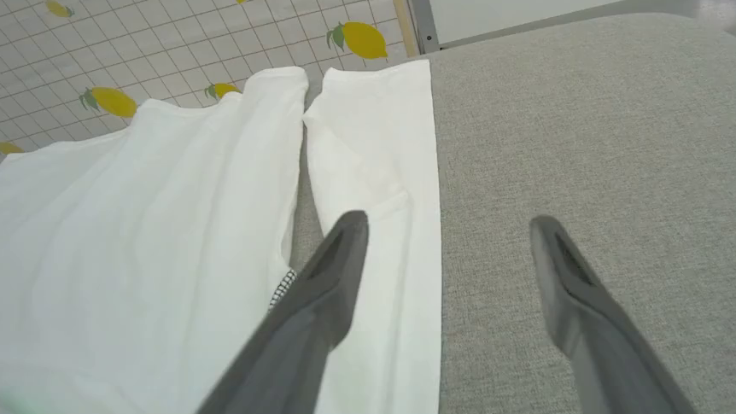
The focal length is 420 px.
1. How far is the surface at column 483, row 89 from the surface at column 24, row 37? Reply in plain English.
Somewhere around 105.8 cm.
2. From where this photo was taken, how far away is the surface at column 630, row 167? Reply in plain English.
I'd say 22.6 cm.
3. Which is the more distant of the surface at column 483, row 89 and the surface at column 304, row 229? Reply in plain English.
Farther: the surface at column 483, row 89
4. How far away does the surface at column 372, row 124 sit from the point where this was shot? Reply in plain English.
About 33.2 cm from the camera.
5. Tell me how far into the scene the surface at column 24, row 37 sits, measured from the camera. Reply in plain English.
Close to 95.2 cm.
6. If I'm looking through this camera, how far away is the surface at column 123, row 229? Reply in plain English.
Maybe 32.3 cm.
7. Based on this photo, what's the distance between the surface at column 372, row 124 and the surface at column 123, row 229? Reply in plain English.
The distance is about 19.2 cm.
